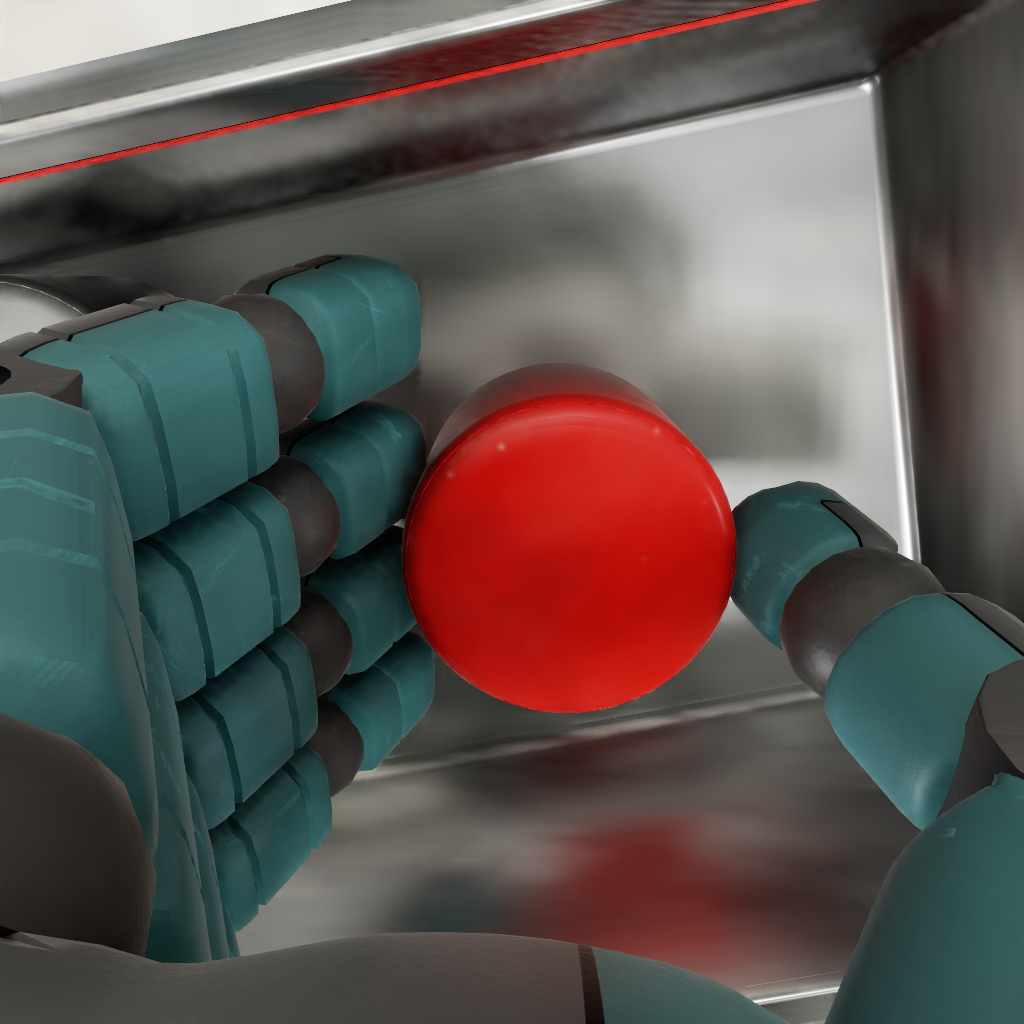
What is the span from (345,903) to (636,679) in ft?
0.303

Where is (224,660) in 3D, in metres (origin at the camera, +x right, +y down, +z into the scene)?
(-0.044, 0.023, 0.128)

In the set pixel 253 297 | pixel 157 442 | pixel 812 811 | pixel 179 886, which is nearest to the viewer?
pixel 179 886

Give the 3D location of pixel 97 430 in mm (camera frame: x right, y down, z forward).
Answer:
(-45, -9, 91)

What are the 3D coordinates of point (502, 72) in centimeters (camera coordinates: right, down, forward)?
(-0.1, -6.8, 13.0)

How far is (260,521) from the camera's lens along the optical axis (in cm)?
12.8

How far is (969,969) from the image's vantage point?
0.259ft

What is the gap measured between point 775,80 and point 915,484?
4.24 inches

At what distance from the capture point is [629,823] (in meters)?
0.202

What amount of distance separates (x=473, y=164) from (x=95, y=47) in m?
0.106

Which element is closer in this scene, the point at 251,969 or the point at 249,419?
the point at 251,969

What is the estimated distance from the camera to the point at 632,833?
0.198 metres

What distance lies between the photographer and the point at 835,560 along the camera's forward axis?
0.143 m

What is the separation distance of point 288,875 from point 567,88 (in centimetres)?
15.6

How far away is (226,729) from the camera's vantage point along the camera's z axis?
133mm

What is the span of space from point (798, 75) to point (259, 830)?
0.190m

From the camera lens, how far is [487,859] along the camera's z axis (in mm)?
200

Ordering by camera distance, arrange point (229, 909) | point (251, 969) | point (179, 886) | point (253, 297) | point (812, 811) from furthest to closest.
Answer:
1. point (812, 811)
2. point (229, 909)
3. point (253, 297)
4. point (179, 886)
5. point (251, 969)

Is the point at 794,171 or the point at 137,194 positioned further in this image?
the point at 794,171

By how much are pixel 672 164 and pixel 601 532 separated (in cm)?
10.5

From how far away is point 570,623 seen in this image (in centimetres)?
15.8

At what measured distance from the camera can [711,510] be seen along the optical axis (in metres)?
0.152

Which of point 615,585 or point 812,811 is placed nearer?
point 615,585
